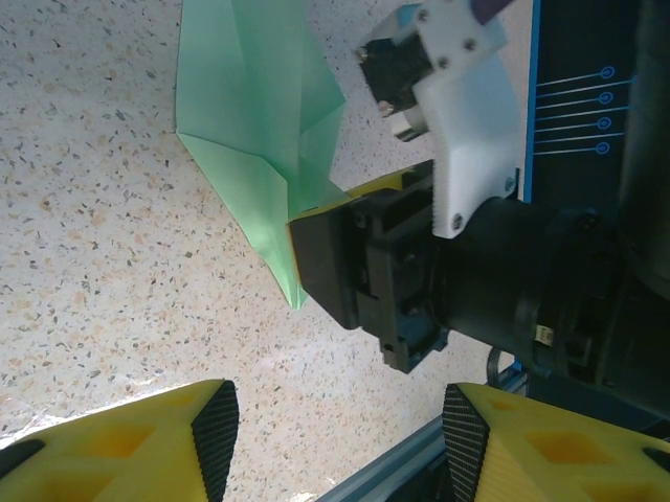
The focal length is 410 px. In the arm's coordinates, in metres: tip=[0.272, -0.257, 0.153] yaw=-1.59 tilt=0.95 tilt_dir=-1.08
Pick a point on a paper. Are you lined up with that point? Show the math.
Paper: at (262, 101)
Where the gripper would land if lowered vertically: (101, 311)
Offset right in the picture ≈ 0.091 m
Offset up in the picture ≈ 0.114 m
Picture right, in the arm's axes = (cos(yaw), sin(yaw)) = (cos(-1.59), sin(-1.59)) = (-0.019, -1.000)
Picture up, in the arm's axes = (-sin(yaw), cos(yaw)) = (1.000, -0.019)
Move = offset right × picture right + offset up × picture up = 0.091 × (-0.019, -1.000) + 0.114 × (1.000, -0.019) = (0.112, -0.093) m
Target = tip + move = (0.272, -0.257) + (0.112, -0.093) = (0.384, -0.350) m
Distance to move = √(0.112² + (-0.093)²) = 0.146 m
Lined up (within 0.02 m)? 0.146 ≥ 0.02, so no
